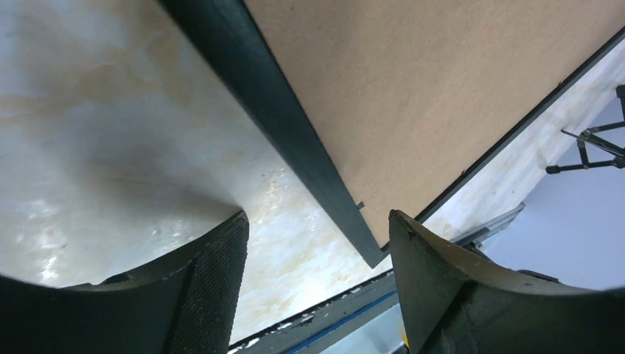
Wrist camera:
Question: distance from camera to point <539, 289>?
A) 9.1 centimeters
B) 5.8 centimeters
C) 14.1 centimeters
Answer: B

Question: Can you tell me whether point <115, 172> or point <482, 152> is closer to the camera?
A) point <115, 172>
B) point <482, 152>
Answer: A

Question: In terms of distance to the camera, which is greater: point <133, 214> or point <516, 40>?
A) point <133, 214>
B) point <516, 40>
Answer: B

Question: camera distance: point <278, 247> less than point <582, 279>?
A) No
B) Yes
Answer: B

